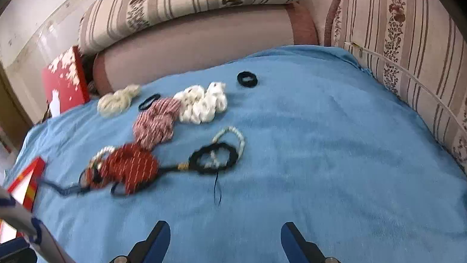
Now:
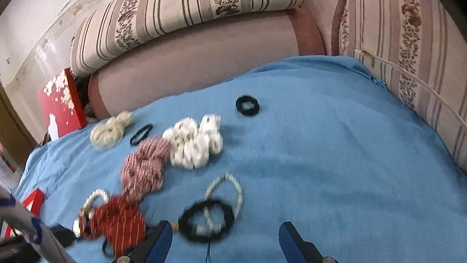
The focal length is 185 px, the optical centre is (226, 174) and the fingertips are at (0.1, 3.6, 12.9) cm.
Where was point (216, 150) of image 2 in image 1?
[221, 108]
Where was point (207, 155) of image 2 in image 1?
[214, 111]
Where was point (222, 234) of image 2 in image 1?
[228, 167]
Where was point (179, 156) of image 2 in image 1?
[188, 113]
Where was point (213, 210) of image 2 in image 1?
[219, 152]
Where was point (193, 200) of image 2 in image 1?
[201, 145]
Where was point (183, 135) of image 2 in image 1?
[192, 98]
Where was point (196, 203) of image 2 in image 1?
[204, 146]
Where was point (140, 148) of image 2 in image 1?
[152, 106]
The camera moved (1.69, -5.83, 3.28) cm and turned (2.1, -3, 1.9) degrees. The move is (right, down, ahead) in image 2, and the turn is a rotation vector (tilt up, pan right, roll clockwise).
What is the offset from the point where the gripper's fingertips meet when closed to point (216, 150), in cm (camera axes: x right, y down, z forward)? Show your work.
In image 1: (221, 108)
Lens distortion: too large to triangulate
Depth by eye ≈ 23.6 cm
Right of the camera = (x − centre x) × depth / focal length = (216 − 226) × 23.6 / 185 = -1.3 cm
Down from the camera = (y − centre y) × depth / focal length = (150 − 174) × 23.6 / 185 = -3.1 cm
Offset = (right, down, depth) − fingertips = (-1.3, -3.1, 23.6) − (0.1, 3.6, 12.9) = (-1.4, -6.7, 10.7) cm
Would closing now pinch that exact spot? no
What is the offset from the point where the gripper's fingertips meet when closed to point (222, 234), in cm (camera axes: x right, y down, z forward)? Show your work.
In image 1: (228, 167)
Lens distortion: small
With the camera's turn undone = (228, 167) rotated by (-2.1, 3, -1.9) degrees = (238, 174)
Shift in y = 174 − 234 = -60 px
Pixels from centre = 174 − 174 = 0 px
Depth = (focal length × move down − pixels from centre × move ahead) / shift = (185 × (-5.83) − 0 × 3.28) / (-60) = (-1078.55 − 0) / (-60) = -1078.55 / (-60) = 18.0 cm
Right of the camera ≈ -0.3 cm
Down from the camera ≈ 6.0 cm
Offset = (right, down, depth) − fingertips = (-0.3, 6.0, 18.0) − (0.1, 3.6, 12.9) = (-0.4, 2.4, 5.1) cm
Would closing now pinch that exact spot? no
